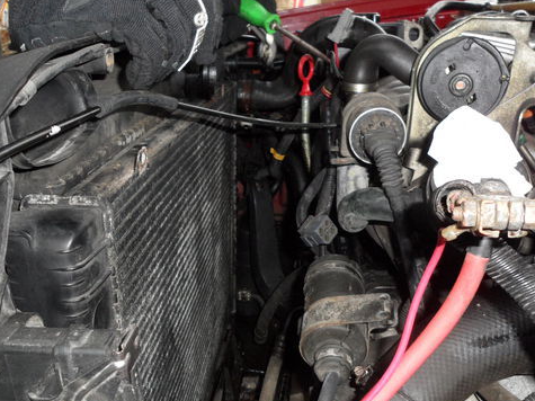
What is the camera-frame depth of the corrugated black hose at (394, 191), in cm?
57.0
